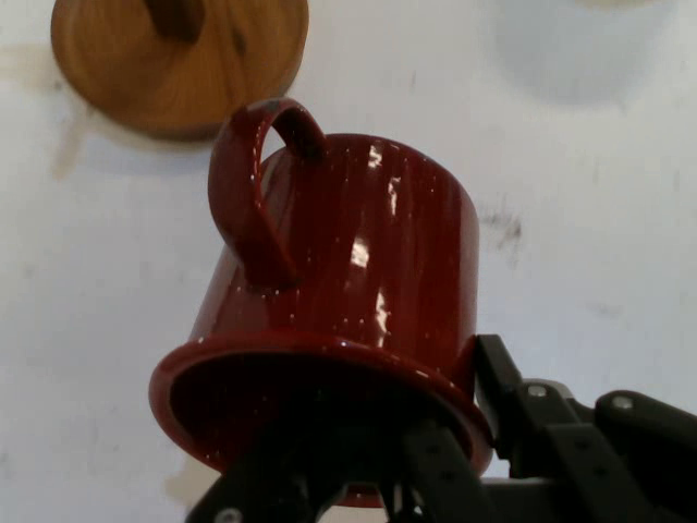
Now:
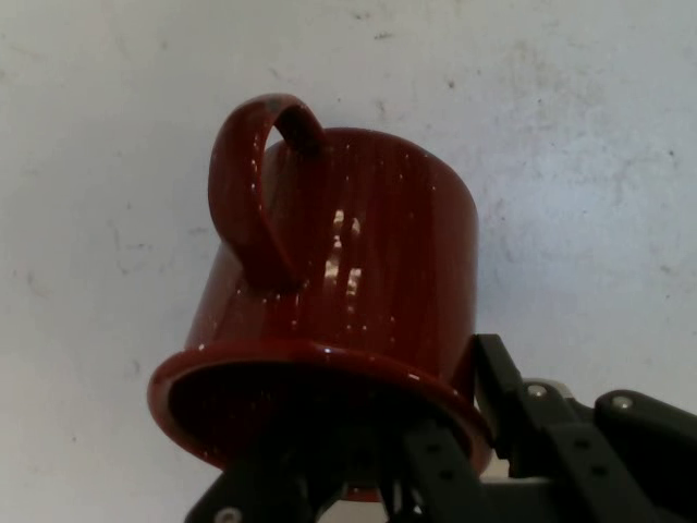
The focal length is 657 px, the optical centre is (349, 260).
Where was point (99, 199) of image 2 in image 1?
[81, 408]
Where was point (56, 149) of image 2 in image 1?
[55, 354]
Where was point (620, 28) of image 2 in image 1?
[550, 354]
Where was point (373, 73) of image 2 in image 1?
hidden
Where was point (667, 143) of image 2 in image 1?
hidden
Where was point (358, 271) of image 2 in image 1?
moved
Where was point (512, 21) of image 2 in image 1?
hidden
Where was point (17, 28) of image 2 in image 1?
[51, 242]
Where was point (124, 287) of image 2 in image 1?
[81, 496]
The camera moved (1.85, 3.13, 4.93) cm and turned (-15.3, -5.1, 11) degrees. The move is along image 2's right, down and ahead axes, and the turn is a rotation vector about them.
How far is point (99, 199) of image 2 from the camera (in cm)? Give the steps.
In image 1: (81, 408)
Lens distortion: small
Without the rotation = (81, 408) rotated by (15.3, 5.1, -11) degrees = (169, 269)
Parallax in x = 169 - 99 = 70 px
Pixels from centre = 169 - 349 = -180 px
Depth = (focal length * move right - pixels from centre * move ahead) / parallax = (657 * 1.85 - (-180) * 4.93) / 70 = (1215.45 - (-887.4)) / 70 = 2102.85 / 70 = 30.0 cm
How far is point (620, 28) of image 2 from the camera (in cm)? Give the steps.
In image 1: (550, 354)
Lens distortion: small
Without the rotation = (550, 354) rotated by (15.3, 5.1, -11) degrees = (615, 131)
Parallax in y = 131 - 28 = 103 px
Pixels from centre = 131 - 260 = -129 px
Depth = (focal length * move down - pixels from centre * move ahead) / parallax = (657 * 3.13 - (-129) * 4.93) / 103 = (2056.41 - (-635.97)) / 103 = 2692.38 / 103 = 26.1 cm
